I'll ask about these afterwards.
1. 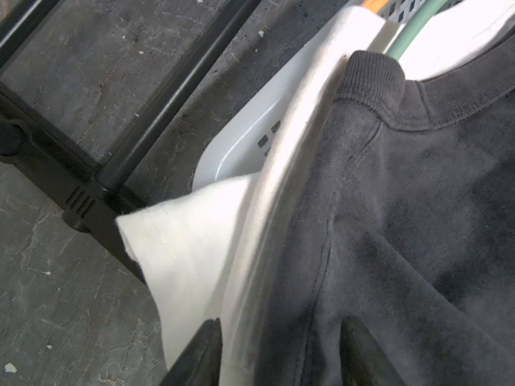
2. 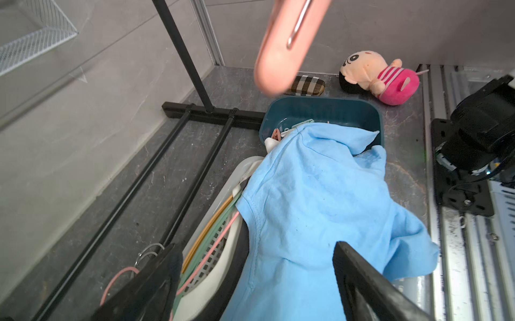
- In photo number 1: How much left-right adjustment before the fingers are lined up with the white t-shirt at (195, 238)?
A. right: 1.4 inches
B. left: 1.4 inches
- B. left: 1.4 inches
